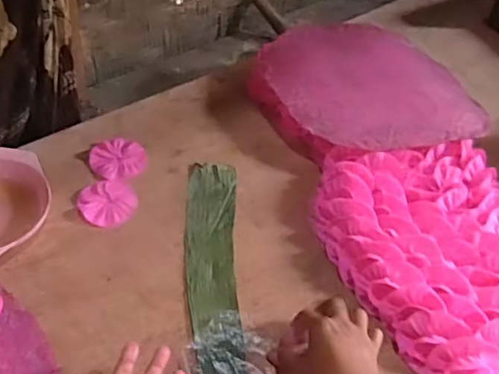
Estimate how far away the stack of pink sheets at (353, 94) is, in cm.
86.3
